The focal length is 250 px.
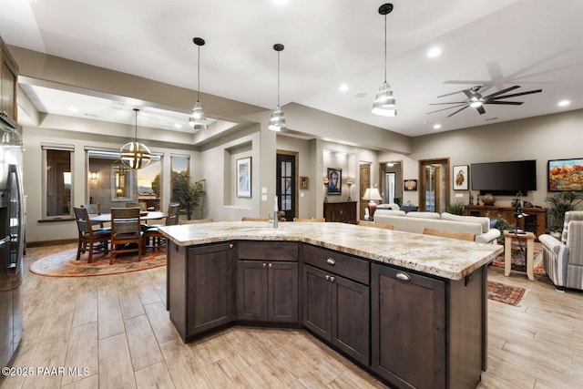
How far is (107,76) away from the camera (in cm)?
352

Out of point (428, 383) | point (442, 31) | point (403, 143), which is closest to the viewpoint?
point (428, 383)

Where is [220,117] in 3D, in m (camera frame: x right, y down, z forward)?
(-1.29, -1.40, 4.66)

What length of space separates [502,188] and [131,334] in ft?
29.5

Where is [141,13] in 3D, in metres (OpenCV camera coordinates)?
(-1.45, -1.75, 2.46)

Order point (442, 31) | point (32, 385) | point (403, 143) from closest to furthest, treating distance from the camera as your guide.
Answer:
point (32, 385)
point (442, 31)
point (403, 143)

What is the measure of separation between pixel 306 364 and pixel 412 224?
3333 millimetres

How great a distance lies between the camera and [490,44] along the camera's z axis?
3.37 m

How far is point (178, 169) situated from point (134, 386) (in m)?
7.04

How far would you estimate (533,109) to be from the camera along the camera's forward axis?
6.23m

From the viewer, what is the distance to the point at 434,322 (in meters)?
1.40

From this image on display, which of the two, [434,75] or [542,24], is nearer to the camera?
[542,24]

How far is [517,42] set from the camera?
10.9 ft

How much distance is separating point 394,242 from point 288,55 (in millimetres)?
2585

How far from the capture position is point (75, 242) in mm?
6312

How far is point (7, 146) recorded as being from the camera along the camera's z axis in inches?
74.1

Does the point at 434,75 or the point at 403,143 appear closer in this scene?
the point at 434,75

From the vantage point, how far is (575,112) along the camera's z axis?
6.26m

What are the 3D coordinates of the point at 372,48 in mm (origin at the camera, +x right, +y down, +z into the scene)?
(962, -1740, 3043)

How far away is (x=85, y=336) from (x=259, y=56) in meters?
3.49

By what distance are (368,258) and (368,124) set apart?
6.50 meters

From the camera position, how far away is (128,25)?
2625mm

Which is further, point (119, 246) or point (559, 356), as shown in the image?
point (119, 246)
